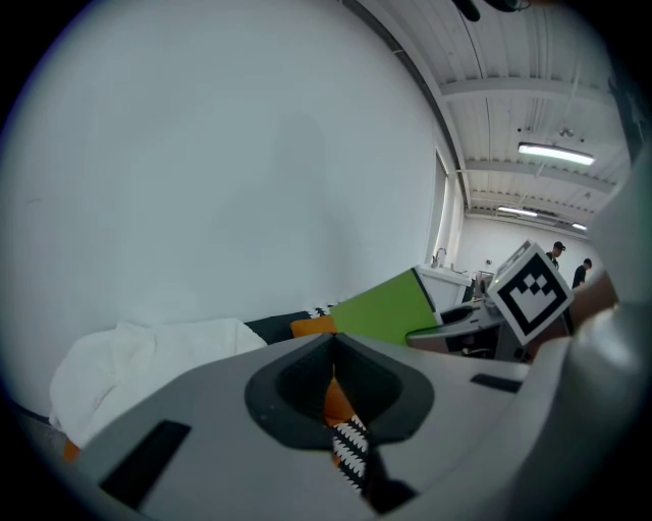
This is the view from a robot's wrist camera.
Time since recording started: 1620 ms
Could you estimate how far the spot at x=397, y=363 is from the camera?
About 6.3 centimeters

How much further from the camera does the spot at x=217, y=316 appear to be than the green cover at x=386, y=307?
About 18.8 centimeters

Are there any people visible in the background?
Yes, two people can be seen in the background on the right.

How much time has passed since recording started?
1620 ms

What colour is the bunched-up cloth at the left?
The bunched-up cloth at the left is white.

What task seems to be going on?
A gripper seems to be handling a piece of fabric with orange and black-and-white patterned parts.

